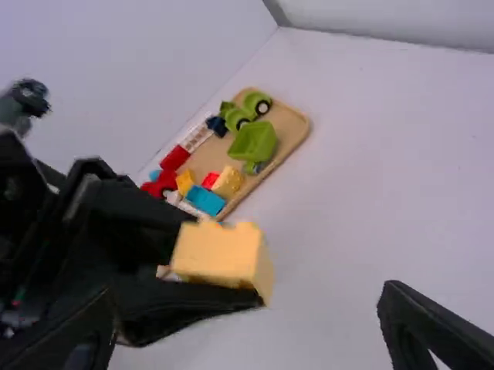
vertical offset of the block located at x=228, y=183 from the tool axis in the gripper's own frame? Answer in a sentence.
It's 5.0 inches down in the gripper's frame.
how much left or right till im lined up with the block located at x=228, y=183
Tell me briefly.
Roughly 1.3 inches left.
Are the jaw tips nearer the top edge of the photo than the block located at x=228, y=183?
No.
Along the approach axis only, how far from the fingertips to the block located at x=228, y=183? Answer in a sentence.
I'd say 14.1 inches.
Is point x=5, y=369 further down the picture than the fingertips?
Yes.
